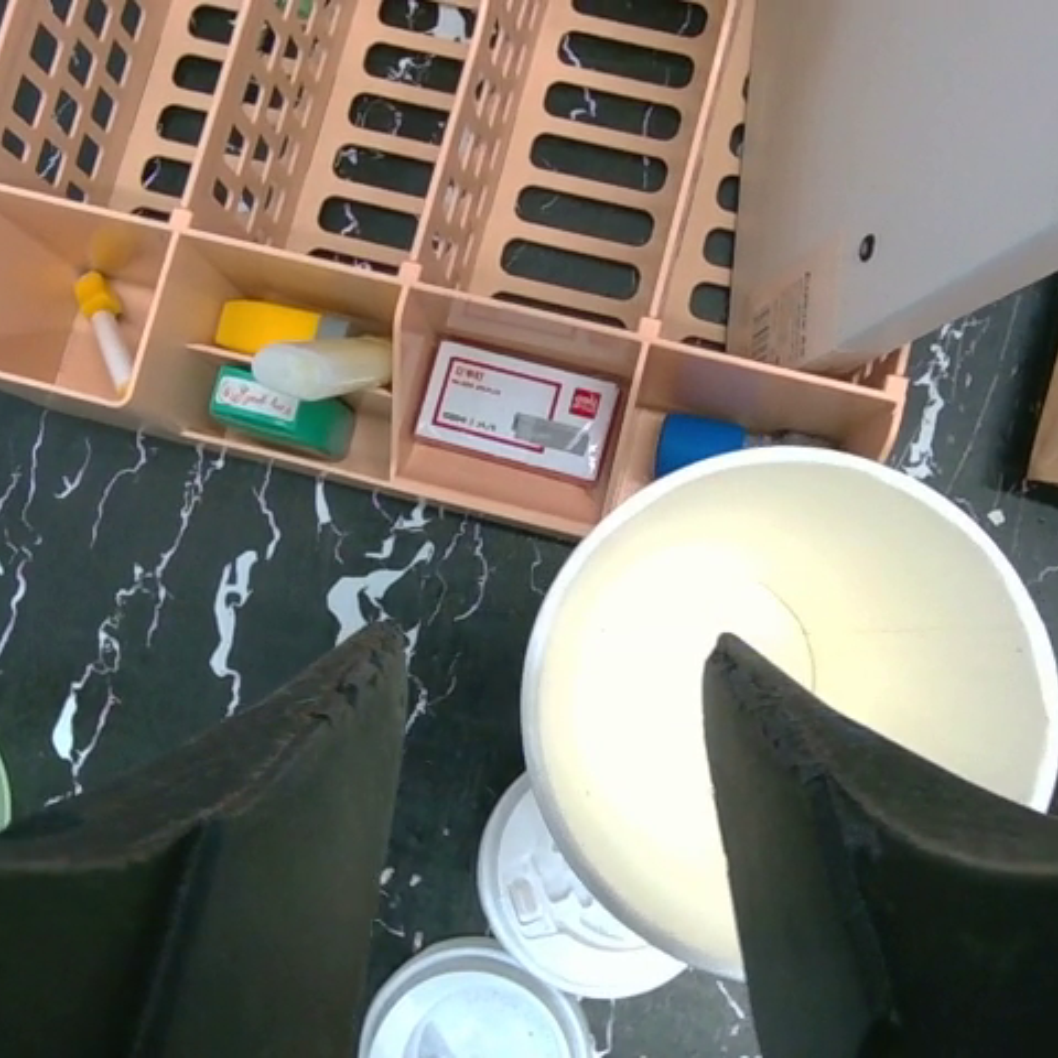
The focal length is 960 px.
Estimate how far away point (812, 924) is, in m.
0.079
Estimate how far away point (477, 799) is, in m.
0.380
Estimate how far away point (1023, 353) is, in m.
0.387
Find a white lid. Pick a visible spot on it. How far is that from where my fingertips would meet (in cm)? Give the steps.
Where the fingertips would meet: at (549, 651), depth ≈ 14.9 cm
White lid: at (558, 931), depth ≈ 33.0 cm
Ahead = object depth - fingertip depth = 33.0 - 14.9 = 18.1 cm
Right of the fingertips ≈ 0.0 cm
Down from the fingertips ≈ 11.9 cm
Total distance = √(ahead² + right² + down²) = √(18.1² + 0.0² + 11.9²) = 21.7 cm
